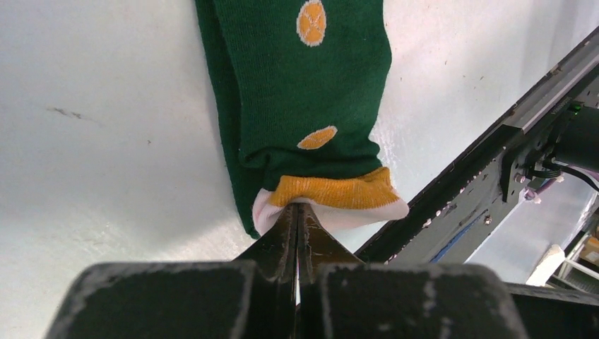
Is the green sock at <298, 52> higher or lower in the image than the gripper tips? higher
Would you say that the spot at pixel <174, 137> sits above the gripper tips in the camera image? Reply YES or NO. YES
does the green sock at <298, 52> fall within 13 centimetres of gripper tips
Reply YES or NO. YES
